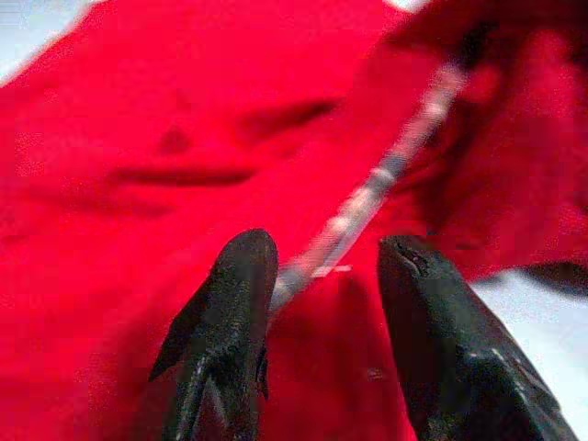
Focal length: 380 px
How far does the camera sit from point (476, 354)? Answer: 2.3 inches
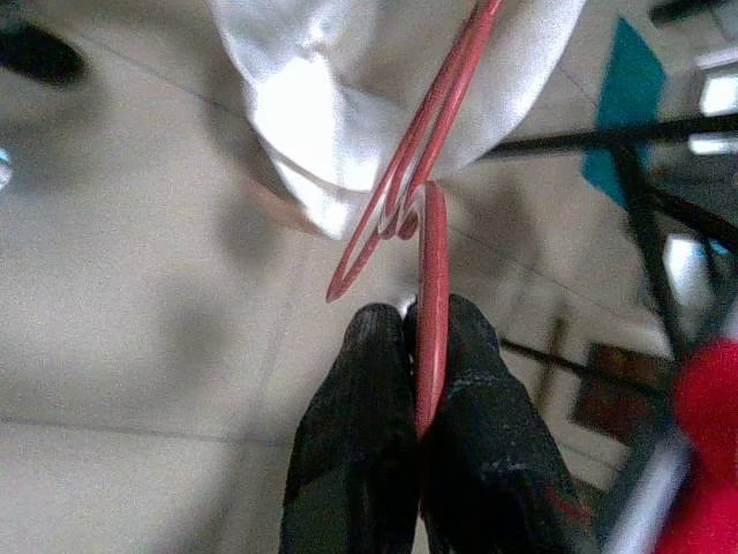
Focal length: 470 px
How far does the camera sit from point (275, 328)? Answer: 32.8 inches
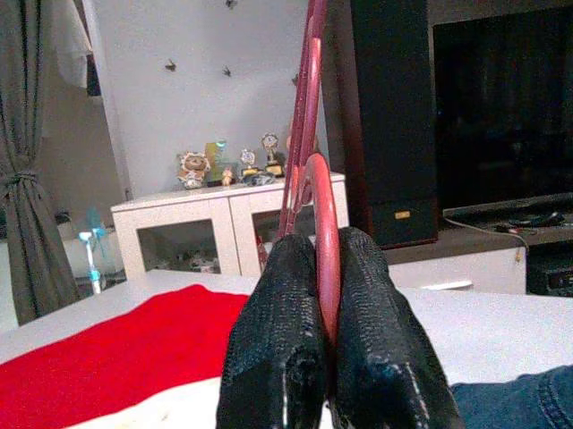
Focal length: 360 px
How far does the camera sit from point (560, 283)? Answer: 45.3 inches
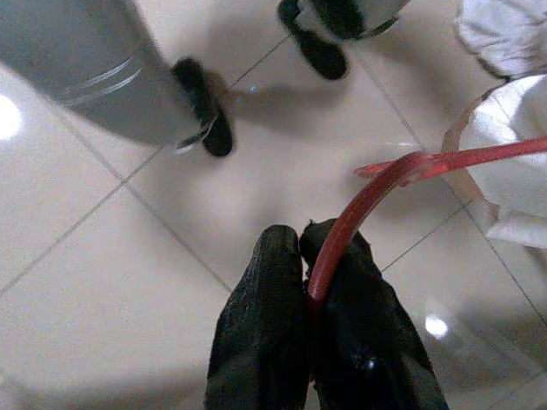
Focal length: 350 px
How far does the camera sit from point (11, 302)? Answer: 30.4 inches
